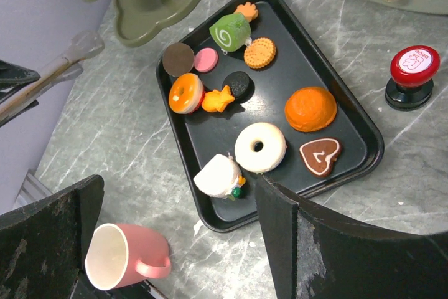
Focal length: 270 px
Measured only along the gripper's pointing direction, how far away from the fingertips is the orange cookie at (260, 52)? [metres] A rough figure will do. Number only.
0.29

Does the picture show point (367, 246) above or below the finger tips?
Below.

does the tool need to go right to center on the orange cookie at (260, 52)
Yes.

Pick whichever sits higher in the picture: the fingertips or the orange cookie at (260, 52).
The orange cookie at (260, 52).

